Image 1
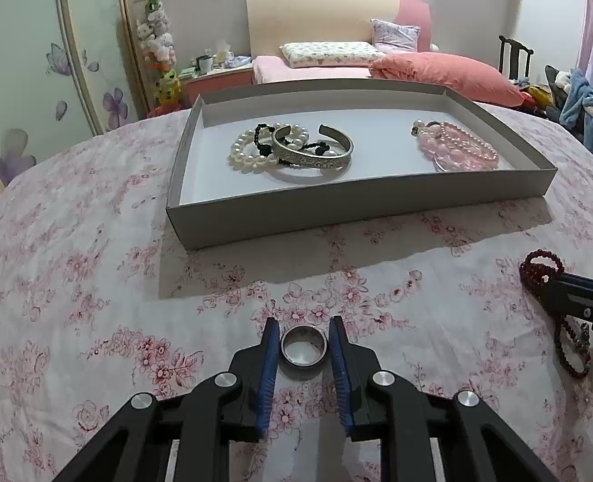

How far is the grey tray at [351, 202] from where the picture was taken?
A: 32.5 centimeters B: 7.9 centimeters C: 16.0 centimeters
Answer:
C
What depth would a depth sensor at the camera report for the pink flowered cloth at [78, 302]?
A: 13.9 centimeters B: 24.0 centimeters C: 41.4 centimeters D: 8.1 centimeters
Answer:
A
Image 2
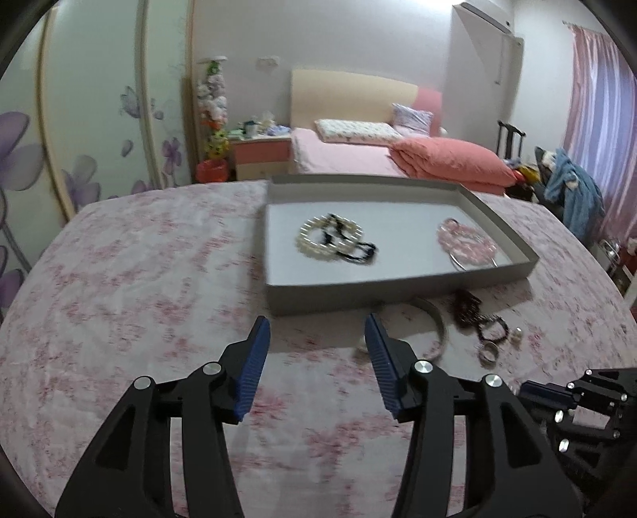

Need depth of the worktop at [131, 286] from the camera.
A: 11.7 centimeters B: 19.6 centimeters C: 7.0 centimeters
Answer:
B
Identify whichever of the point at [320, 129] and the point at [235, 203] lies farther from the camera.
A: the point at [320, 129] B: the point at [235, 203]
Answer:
A
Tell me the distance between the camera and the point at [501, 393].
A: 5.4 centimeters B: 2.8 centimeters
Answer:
A
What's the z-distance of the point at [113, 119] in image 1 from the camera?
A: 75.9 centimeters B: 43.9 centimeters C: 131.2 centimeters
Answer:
C
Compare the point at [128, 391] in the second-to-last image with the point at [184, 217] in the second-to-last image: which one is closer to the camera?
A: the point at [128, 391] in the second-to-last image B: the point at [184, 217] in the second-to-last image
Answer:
A
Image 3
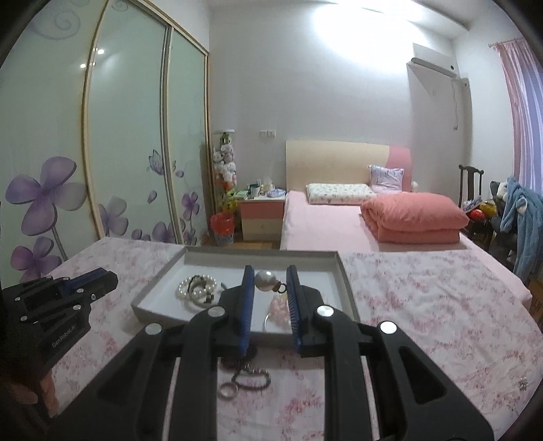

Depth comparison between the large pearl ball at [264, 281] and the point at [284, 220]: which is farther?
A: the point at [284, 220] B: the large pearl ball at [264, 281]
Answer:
A
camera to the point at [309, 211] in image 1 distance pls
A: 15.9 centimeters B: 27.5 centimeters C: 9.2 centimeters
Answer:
A
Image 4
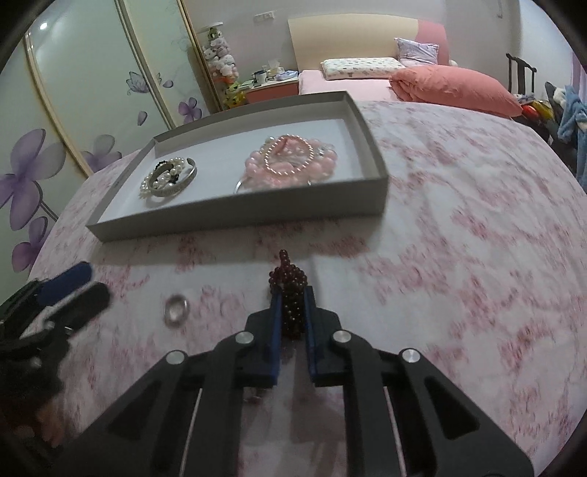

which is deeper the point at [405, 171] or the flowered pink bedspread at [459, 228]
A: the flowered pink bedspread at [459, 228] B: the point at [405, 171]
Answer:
B
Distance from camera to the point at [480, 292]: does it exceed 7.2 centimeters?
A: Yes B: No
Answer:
A
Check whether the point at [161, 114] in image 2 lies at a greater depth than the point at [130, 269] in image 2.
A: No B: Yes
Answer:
B
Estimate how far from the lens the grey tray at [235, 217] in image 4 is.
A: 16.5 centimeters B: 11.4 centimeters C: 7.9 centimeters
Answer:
A
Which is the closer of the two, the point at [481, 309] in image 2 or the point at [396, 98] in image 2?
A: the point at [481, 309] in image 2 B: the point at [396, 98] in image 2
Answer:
A
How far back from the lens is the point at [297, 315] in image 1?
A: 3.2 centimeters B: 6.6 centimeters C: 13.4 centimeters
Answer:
C
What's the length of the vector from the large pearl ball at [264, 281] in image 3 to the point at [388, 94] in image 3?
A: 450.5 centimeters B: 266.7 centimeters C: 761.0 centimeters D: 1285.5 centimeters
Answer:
B
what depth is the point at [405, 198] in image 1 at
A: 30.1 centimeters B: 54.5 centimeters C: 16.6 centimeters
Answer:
C
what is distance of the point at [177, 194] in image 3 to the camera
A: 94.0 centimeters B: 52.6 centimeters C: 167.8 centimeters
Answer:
C
